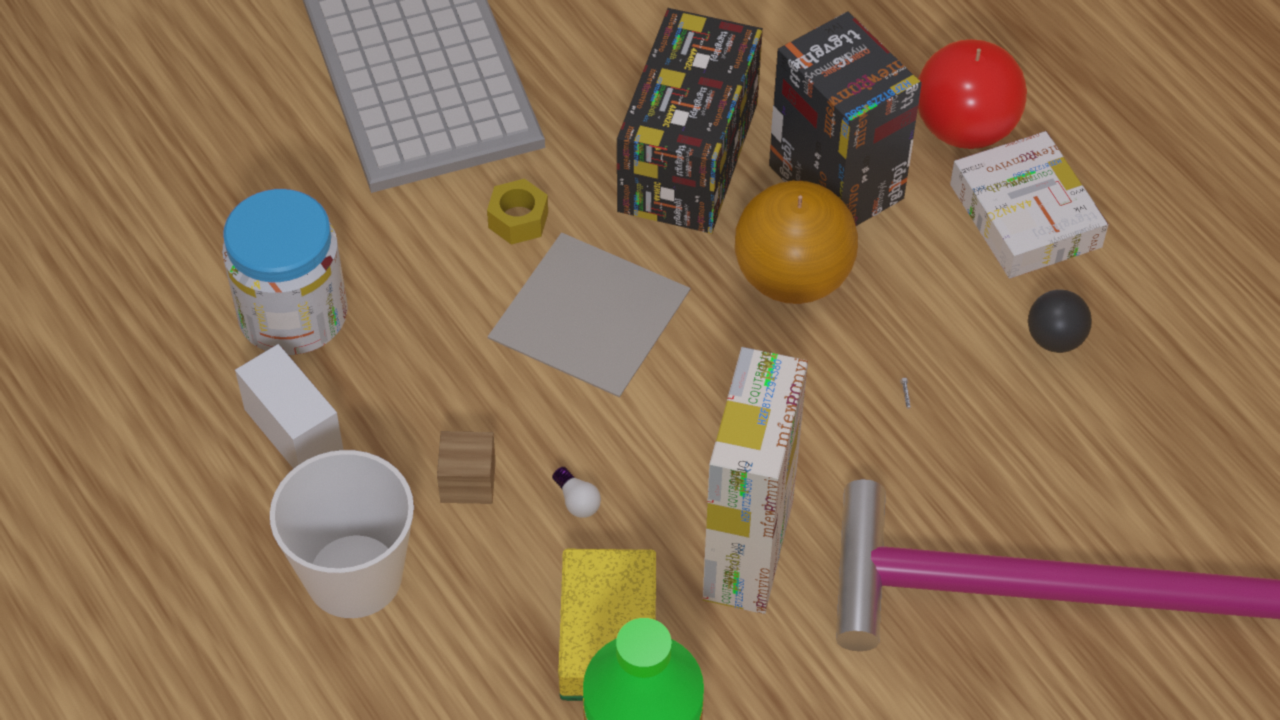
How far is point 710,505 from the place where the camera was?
1.403 meters

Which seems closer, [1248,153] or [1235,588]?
[1235,588]

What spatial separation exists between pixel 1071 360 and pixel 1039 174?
0.143 metres

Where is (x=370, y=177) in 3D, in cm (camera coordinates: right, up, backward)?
(-19.1, 12.9, -167.8)

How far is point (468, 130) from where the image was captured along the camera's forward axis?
5.575ft

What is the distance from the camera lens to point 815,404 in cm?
158.5

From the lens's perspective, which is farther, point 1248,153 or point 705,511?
point 1248,153

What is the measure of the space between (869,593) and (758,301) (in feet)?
0.829

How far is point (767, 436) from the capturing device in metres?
1.377

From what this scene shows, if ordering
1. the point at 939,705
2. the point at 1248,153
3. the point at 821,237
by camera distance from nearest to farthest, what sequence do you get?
the point at 939,705
the point at 821,237
the point at 1248,153

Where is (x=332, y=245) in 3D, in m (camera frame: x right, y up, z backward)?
(-0.203, 0.075, -1.561)

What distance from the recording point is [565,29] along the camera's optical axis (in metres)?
1.779

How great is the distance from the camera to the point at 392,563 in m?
1.444

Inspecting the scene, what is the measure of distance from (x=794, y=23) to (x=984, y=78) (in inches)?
7.29

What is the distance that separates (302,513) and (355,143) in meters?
0.332

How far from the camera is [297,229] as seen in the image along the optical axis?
1546mm

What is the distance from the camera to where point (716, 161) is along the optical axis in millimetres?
1606
